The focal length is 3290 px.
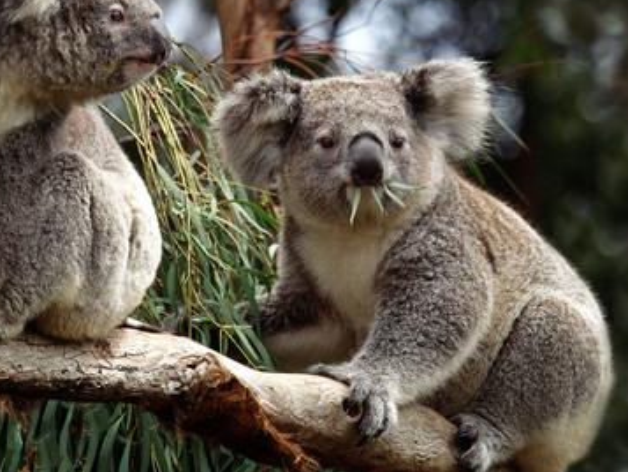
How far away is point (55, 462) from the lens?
35.0 ft

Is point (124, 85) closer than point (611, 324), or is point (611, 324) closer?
point (124, 85)

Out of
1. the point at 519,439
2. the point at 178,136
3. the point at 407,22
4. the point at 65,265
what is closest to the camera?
the point at 65,265

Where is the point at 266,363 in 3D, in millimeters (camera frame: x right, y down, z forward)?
(-151, 407, 10499)

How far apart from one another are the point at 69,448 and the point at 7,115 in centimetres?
244

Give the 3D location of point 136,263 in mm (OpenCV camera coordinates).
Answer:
(-483, 74, 8961)

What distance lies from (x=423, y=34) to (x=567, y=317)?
1081 centimetres

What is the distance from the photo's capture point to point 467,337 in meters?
9.91

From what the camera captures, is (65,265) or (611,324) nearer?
(65,265)

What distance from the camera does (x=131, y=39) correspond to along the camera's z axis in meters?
8.93

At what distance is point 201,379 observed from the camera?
27.2ft

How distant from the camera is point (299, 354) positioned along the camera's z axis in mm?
10739

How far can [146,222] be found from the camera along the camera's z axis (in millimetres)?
9117

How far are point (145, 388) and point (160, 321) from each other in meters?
2.52

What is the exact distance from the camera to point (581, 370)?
400 inches

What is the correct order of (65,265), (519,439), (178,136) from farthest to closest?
(178,136)
(519,439)
(65,265)

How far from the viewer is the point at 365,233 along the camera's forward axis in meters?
10.2

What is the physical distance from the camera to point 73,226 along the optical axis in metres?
8.36

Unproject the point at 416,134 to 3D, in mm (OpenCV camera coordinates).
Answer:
(327, -325, 10550)

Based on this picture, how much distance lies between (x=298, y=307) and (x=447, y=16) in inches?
414

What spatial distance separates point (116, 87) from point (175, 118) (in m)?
3.31

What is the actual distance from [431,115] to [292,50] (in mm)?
2644

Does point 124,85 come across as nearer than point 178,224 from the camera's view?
Yes
